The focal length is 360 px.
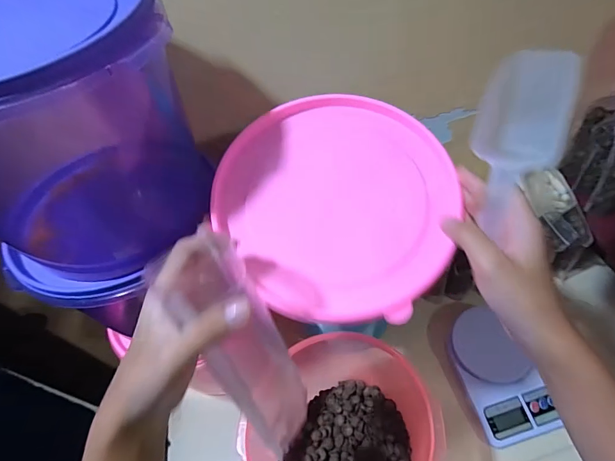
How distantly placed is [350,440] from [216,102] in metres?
0.477

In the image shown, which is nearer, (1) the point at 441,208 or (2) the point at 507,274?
(2) the point at 507,274

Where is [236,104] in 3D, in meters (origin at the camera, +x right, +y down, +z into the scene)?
(-0.080, -0.145, 0.427)

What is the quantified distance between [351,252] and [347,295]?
0.039m

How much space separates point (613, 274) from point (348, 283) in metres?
0.621

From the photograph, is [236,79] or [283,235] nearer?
[283,235]

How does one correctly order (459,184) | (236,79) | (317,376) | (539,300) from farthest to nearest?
(317,376), (236,79), (459,184), (539,300)

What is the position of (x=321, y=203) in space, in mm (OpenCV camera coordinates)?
(14, -24, 323)

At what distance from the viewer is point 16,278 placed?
0.356 meters

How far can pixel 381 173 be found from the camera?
0.322 meters

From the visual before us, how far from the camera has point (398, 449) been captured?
1.597 feet

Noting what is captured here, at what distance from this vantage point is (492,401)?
1.671 ft

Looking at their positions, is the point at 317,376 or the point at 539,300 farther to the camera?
the point at 317,376

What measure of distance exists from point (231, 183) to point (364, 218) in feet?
0.386

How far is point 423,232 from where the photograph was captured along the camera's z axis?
0.949 ft

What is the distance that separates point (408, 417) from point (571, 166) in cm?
53.1

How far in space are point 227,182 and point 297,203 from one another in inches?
2.43

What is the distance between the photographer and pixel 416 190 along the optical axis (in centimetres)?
30.8

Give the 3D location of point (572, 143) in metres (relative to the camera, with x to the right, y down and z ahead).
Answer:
(0.476, -0.156, 0.604)

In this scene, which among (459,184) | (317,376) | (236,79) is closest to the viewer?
(459,184)

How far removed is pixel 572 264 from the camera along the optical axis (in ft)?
1.916

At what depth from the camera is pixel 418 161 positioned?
1.025ft

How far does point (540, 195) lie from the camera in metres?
0.579
